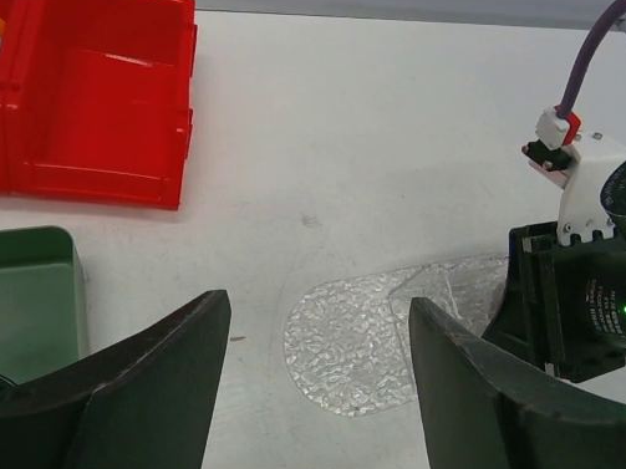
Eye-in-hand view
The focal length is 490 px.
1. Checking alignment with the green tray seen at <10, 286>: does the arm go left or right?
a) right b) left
b
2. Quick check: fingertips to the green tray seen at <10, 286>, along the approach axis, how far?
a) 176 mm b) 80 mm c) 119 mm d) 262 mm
c
